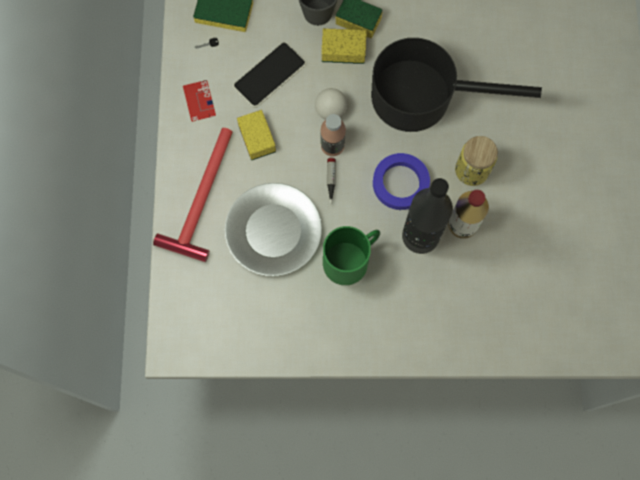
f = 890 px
From the lens, the card seen at (199, 100) is about 1.87 m away.
Seen from the camera, the marker seen at (331, 177) lies at a depth of 1.80 m.
The z-distance from the camera to the pot seen at (424, 84) is 1.88 m.
The jar seen at (476, 160) lies at roughly 1.72 m from the camera.
The Euclidean distance from the pot seen at (424, 84) to the spot at pixel (246, 232) measures 0.49 m.
